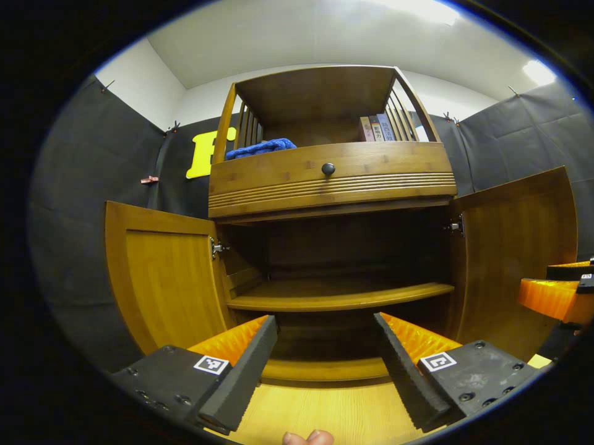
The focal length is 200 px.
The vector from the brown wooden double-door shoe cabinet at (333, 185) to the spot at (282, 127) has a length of 664 mm.
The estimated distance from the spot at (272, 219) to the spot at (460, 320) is 502 mm.
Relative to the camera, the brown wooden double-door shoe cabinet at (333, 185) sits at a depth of 394 mm.
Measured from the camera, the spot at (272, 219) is 425 mm away.
